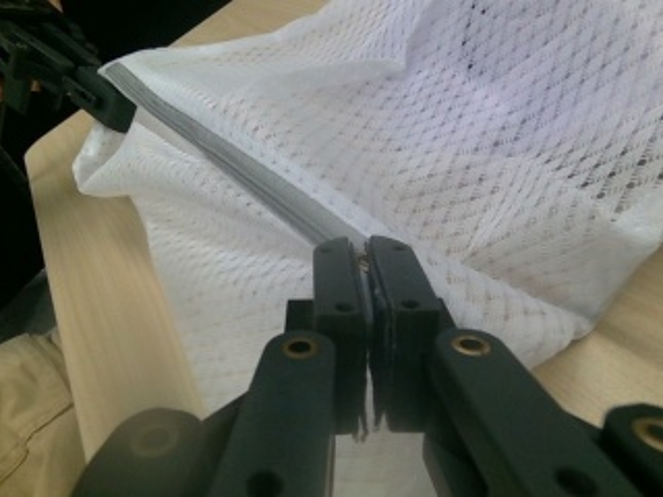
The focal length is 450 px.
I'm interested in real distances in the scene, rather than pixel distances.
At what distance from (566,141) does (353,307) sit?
0.458ft

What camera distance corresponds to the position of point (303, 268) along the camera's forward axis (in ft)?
0.565

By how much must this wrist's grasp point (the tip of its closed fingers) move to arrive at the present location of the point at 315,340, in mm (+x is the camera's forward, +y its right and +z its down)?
(-41, -9, 8)

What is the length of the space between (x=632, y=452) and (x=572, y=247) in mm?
107

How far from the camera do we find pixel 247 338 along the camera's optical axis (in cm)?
17.9

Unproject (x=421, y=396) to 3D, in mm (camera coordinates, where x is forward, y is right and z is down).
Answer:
(80, 16, 26)

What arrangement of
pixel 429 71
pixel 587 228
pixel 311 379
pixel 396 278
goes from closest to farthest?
pixel 311 379 → pixel 396 278 → pixel 587 228 → pixel 429 71

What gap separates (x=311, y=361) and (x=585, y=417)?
0.370 ft

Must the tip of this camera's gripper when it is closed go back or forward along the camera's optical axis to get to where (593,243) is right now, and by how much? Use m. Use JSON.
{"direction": "forward", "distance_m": 0.032}

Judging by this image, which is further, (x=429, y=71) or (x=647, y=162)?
(x=429, y=71)

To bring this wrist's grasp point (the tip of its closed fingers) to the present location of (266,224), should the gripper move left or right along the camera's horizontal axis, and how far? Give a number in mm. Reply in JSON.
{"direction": "left", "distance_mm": 32}

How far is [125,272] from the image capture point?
27.1 centimetres

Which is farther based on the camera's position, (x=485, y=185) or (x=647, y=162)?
(x=485, y=185)

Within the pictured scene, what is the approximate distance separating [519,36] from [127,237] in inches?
9.90

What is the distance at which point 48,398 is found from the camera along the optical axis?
28.5 cm

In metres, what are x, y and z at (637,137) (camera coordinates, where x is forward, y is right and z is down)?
(0.157, 0.105, -0.038)

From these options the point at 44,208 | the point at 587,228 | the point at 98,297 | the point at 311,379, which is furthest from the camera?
the point at 44,208

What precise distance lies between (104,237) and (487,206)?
0.253 m

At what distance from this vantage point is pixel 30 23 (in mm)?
237

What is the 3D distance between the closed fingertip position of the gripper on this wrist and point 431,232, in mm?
75

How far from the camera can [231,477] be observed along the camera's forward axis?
0.047 metres

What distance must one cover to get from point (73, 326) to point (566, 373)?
9.99 inches

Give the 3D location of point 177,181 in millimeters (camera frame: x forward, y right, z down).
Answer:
(204, -71, -31)

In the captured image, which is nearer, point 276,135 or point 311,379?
point 311,379

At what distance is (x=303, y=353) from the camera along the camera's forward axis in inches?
2.81

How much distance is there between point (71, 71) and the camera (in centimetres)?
22.8

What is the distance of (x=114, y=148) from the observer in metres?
0.232
